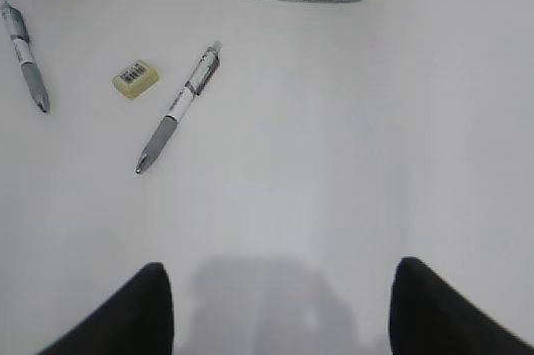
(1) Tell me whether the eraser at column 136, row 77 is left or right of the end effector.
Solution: Left, no doubt.
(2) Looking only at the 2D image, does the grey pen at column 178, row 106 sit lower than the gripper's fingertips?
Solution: No.
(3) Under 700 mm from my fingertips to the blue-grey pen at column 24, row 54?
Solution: yes
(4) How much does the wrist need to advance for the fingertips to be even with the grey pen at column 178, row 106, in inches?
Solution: About 11.8 in, forward only.
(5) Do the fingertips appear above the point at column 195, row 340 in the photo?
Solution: Yes.
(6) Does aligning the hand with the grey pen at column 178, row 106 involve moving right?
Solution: no
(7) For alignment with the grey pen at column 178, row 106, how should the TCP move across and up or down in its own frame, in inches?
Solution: Move the gripper 3.2 in left and 1.2 in down.
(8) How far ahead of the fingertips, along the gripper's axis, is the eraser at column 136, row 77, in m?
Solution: About 0.321 m.
